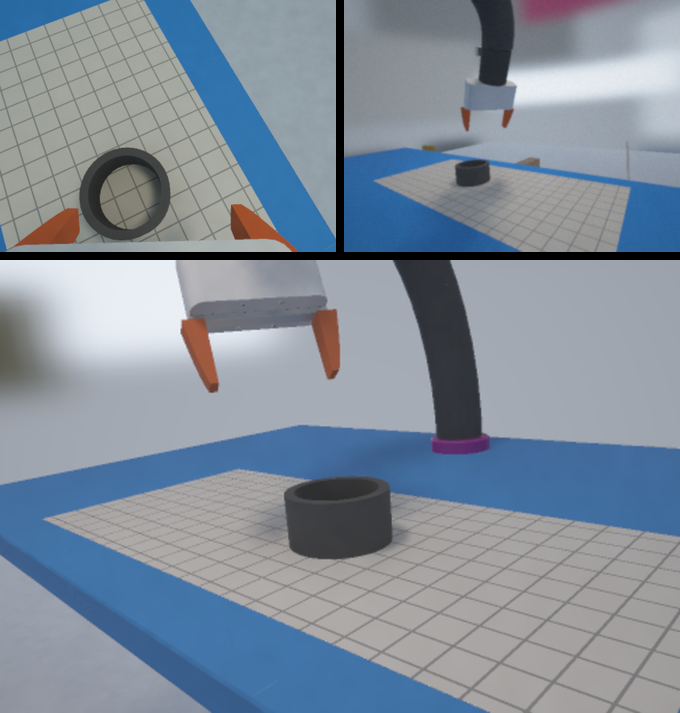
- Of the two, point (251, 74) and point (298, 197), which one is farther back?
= point (251, 74)
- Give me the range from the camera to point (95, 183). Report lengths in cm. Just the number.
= 29.9
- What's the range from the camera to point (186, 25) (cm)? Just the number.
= 40.6
